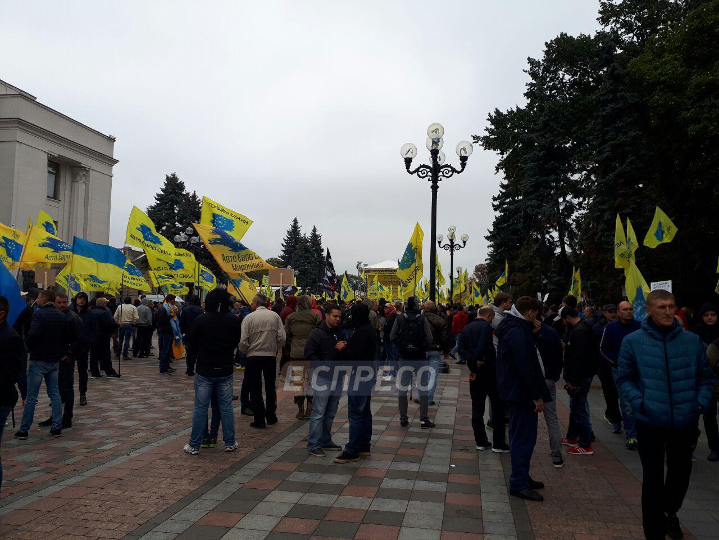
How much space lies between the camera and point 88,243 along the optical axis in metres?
12.4

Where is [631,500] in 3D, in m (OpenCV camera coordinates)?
(2.64, 2.24, 5.28)

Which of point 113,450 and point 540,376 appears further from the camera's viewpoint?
point 113,450

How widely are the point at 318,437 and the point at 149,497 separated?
2.19 meters

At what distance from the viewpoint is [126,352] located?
18109 millimetres

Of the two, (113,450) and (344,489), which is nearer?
(344,489)

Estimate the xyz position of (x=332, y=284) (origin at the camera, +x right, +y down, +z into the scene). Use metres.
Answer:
(-0.98, 0.53, 19.48)

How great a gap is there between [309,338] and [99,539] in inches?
126

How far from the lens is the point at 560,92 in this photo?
2928 cm

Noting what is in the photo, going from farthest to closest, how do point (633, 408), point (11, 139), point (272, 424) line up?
point (11, 139) > point (272, 424) > point (633, 408)

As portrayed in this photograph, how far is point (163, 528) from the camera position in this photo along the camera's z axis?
14.8ft

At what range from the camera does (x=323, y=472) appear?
20.1 feet

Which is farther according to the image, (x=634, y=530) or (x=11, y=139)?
(x=11, y=139)

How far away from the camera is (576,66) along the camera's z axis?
2886 cm

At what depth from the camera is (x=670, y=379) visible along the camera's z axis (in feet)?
13.3

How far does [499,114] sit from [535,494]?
95.5ft

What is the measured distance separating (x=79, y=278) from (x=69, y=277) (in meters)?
1.70

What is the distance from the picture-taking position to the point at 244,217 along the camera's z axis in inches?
485

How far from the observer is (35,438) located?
745 cm

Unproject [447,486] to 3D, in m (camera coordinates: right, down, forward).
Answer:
(0.92, 2.26, 5.68)

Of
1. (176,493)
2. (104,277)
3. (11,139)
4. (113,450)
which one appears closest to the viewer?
(176,493)

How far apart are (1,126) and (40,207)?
22.5 ft

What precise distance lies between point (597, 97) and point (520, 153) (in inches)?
266
